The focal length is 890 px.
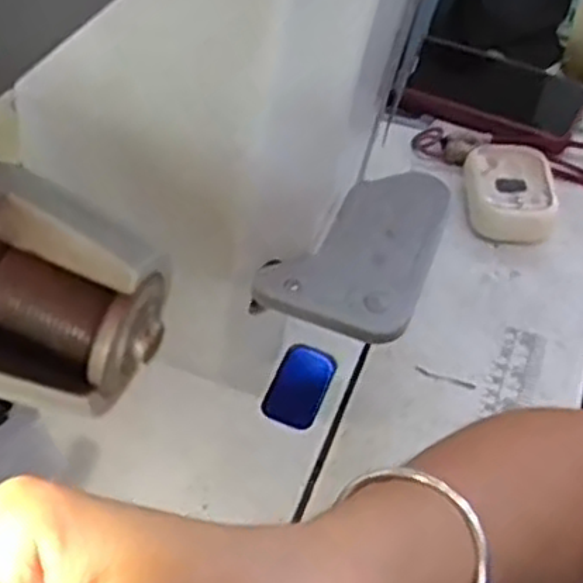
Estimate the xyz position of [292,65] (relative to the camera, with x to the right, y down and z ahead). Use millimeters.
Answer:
(0, -79, 322)

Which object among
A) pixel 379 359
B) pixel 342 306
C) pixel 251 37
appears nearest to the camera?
pixel 251 37

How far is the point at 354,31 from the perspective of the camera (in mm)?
324

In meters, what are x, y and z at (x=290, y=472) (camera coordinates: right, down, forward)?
(0.000, 0.089, 0.431)

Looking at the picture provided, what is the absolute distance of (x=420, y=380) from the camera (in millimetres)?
479

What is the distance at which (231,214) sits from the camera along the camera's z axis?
1.226 ft

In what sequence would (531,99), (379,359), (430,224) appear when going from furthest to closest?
(531,99) > (379,359) > (430,224)

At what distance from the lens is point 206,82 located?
13.28 inches

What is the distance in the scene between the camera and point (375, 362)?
0.483m

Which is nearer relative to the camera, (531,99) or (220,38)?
(220,38)

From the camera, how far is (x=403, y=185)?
0.442 metres

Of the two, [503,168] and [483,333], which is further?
[503,168]

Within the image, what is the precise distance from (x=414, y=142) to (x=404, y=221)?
0.205m

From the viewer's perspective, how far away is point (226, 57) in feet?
1.074

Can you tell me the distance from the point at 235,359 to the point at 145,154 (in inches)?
5.66

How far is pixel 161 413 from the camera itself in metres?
0.440

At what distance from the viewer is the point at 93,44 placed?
1.141ft

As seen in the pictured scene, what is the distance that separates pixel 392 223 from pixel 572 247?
18.2cm

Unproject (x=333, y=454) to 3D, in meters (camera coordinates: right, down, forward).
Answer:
(0.021, 0.083, 0.447)

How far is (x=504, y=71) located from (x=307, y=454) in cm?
37.9

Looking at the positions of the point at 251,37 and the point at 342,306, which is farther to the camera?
the point at 342,306

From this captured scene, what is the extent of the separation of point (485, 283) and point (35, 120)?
0.279 metres

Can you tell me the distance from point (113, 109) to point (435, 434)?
22.7 centimetres
